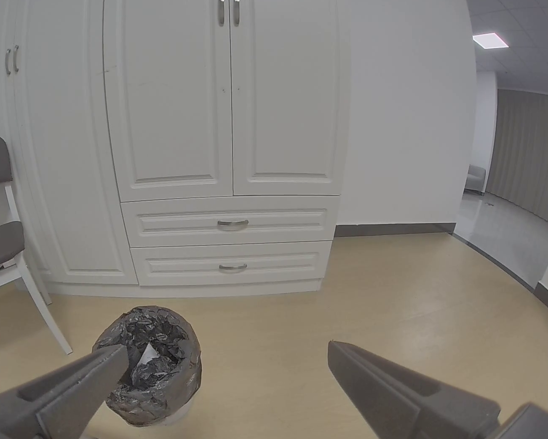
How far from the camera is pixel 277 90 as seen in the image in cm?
63.9

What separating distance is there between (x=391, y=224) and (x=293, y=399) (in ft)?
4.852

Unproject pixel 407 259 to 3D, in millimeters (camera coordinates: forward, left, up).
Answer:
(1324, -865, -238)

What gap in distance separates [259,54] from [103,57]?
487mm

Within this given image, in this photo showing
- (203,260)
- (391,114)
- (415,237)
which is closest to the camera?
(203,260)

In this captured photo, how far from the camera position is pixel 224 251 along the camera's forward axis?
79.3 centimetres

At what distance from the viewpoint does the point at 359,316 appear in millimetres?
848

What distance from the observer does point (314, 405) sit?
1.614 feet

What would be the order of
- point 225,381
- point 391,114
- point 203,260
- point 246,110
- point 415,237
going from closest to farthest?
point 225,381 → point 246,110 → point 203,260 → point 391,114 → point 415,237

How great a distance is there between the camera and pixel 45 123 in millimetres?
452

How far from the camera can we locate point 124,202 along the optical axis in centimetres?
63.3

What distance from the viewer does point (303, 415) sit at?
0.462 m

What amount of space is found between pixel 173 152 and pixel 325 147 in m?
0.501

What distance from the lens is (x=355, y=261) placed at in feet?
4.140

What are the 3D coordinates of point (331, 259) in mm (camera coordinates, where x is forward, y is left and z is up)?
(1260, -335, -225)

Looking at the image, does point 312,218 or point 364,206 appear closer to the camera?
point 312,218

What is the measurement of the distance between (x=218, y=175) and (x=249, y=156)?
0.393 ft

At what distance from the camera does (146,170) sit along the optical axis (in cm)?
62.1

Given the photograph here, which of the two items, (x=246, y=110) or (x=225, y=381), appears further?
(x=246, y=110)

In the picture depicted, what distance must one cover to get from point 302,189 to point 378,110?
941 mm

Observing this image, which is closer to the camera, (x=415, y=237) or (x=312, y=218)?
(x=312, y=218)

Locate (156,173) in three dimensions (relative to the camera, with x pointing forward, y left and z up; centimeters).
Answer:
(63.4, 37.2, 15.5)

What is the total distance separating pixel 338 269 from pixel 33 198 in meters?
1.468
